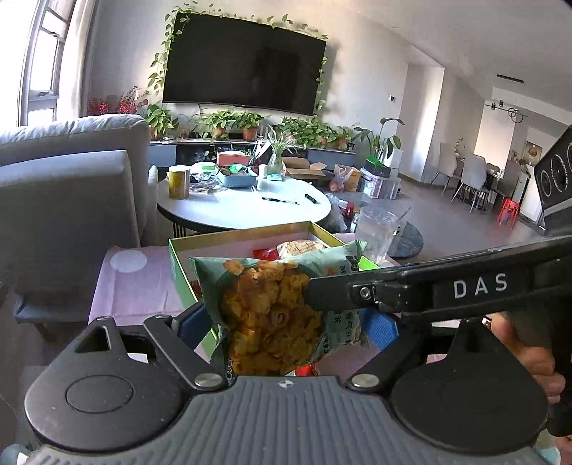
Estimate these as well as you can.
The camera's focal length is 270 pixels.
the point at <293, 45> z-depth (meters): 2.254
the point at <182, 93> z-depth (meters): 2.112
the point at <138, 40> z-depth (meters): 1.639
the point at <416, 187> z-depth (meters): 4.029
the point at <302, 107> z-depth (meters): 2.693
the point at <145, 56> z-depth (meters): 1.757
